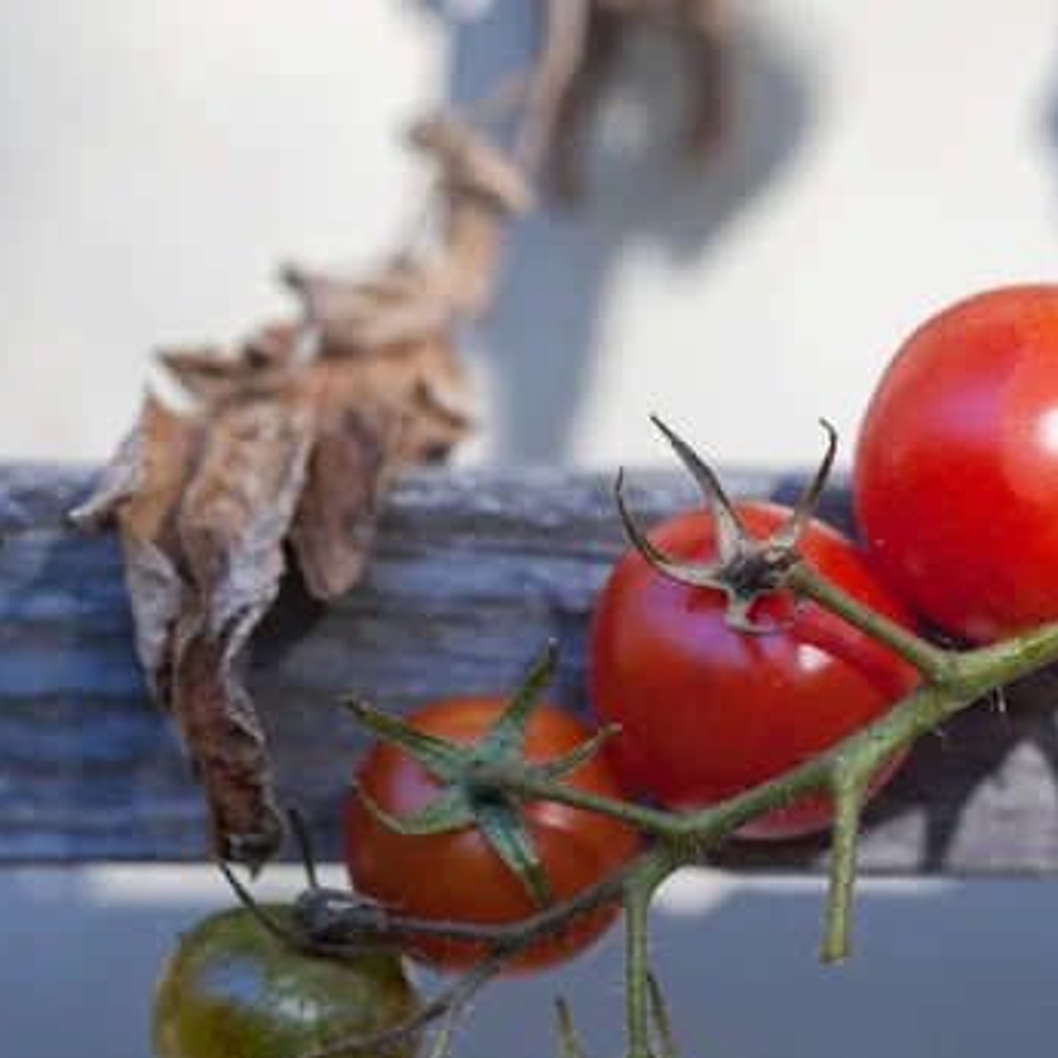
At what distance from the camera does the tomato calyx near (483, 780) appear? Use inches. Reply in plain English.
The camera is 7.2 inches from the tomato calyx near (483, 780).
